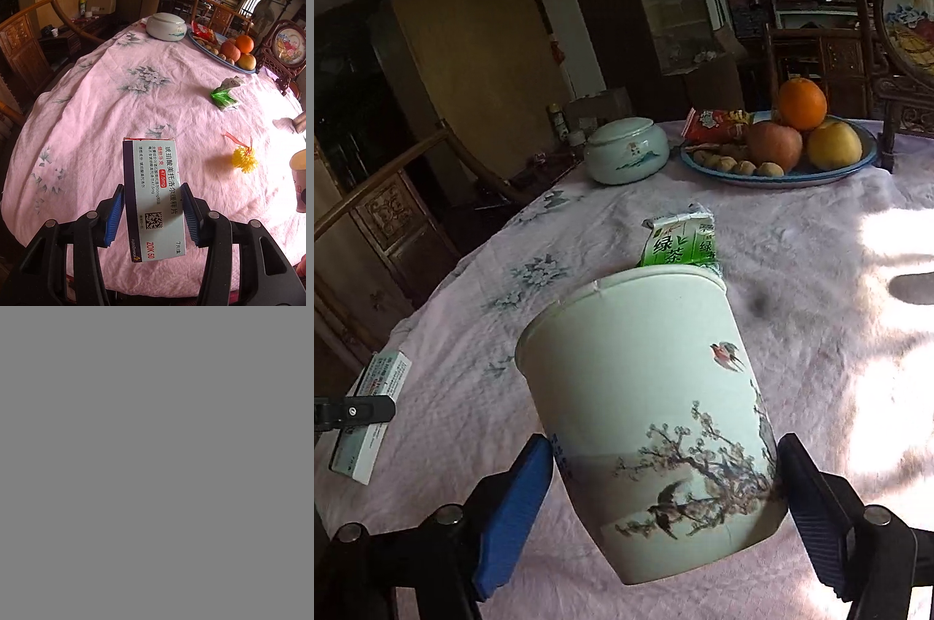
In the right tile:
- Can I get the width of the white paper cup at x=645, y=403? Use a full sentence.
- Side to side, the width of the white paper cup at x=645, y=403 is about 6.3 cm.
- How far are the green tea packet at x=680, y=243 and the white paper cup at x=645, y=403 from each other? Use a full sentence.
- The white paper cup at x=645, y=403 lies at a distance from the green tea packet at x=680, y=243 of about 27.4 cm.
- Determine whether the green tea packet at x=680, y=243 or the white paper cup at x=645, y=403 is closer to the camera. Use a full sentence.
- Of the green tea packet at x=680, y=243 and the white paper cup at x=645, y=403, the one in front from the camera's view is the white paper cup.
